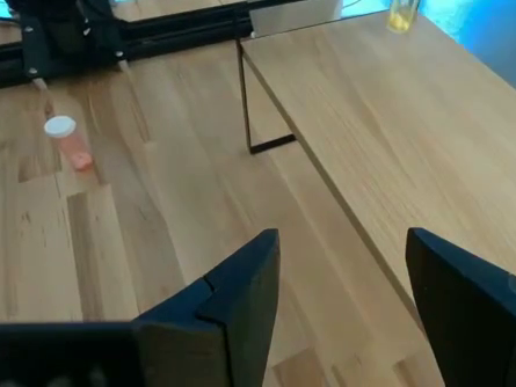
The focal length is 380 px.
Which way must you shift to be aligned with the pink bottle @ [59, 128]: left or right?
=> left
How much further along its pointing direction must the tool tip go to reach the level of the pink bottle @ [59, 128], in meters? No need to be exact. Leave out the unit.
=> 0.28
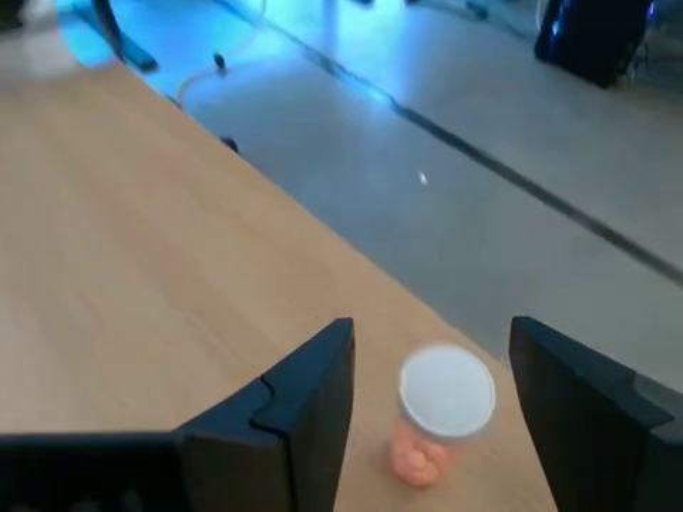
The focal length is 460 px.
How much further along its pointing direction must the tool tip go to reach the level of the pink bottle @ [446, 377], in meters? No need to be exact. Leave out the unit.
=> 0.01
